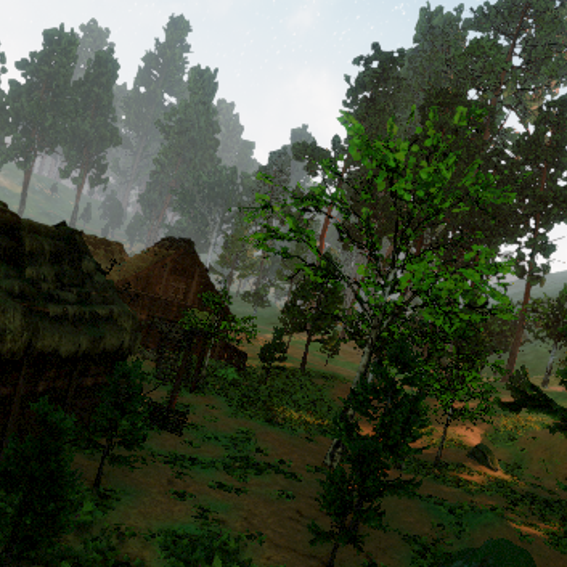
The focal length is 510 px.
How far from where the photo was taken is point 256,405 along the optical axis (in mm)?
26718

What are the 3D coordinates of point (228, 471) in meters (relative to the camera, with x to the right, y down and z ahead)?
(-1.90, 6.80, 18.07)

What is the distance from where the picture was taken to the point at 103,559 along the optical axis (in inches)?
434

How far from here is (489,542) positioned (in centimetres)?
1382

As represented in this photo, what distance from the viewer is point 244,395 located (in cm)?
2792

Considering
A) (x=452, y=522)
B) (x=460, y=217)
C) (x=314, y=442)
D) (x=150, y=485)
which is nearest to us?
(x=150, y=485)

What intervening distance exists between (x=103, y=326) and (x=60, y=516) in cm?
815

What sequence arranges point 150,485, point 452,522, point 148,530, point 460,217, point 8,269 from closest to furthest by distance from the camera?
point 148,530 < point 8,269 < point 150,485 < point 452,522 < point 460,217

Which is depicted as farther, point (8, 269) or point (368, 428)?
point (368, 428)

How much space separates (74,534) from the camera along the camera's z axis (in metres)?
11.8

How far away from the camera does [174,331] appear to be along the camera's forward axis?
32.8 m

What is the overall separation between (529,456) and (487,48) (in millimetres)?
49383

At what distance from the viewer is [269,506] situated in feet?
52.3

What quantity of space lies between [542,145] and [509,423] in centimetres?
3498

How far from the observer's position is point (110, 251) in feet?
163

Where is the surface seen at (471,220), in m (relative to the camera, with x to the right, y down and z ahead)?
(19.42, -6.19, 51.79)

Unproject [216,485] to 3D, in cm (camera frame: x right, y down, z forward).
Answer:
(-215, 669, 1651)

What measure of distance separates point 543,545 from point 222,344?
27158 millimetres

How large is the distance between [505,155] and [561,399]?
26.7 meters

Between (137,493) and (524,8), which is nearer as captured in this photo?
(137,493)

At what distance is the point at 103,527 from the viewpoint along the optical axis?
40.5 ft

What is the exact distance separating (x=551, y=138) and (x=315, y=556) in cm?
5179

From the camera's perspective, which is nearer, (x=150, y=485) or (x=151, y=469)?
(x=150, y=485)
